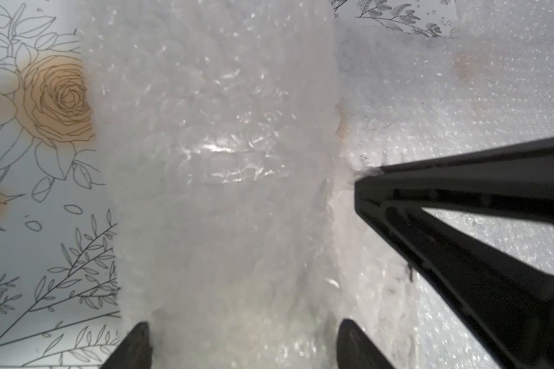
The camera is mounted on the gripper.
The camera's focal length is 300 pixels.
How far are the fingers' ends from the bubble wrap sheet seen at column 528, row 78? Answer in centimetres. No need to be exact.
Approx. 36 centimetres.
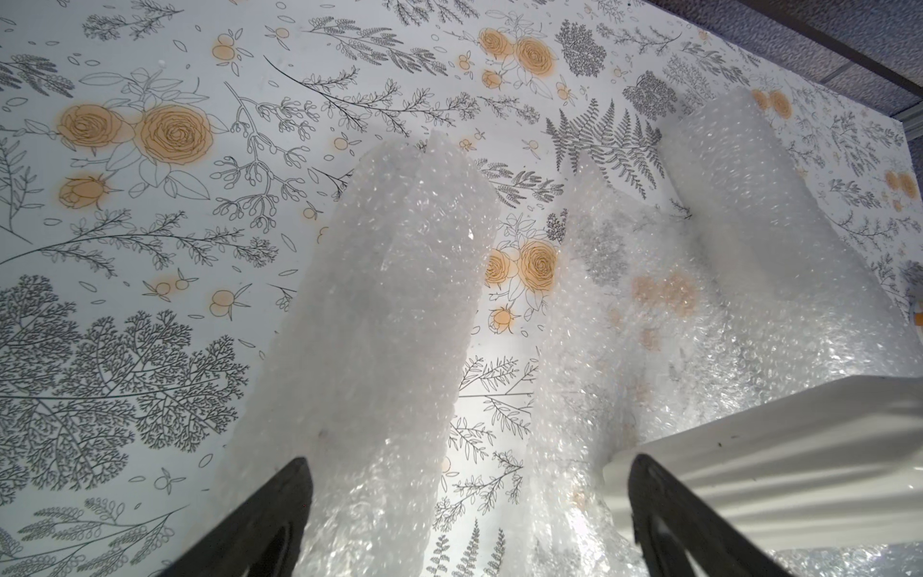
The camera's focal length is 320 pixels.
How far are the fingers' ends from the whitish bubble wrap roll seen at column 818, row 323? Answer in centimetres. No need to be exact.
Approx. 32 centimetres.
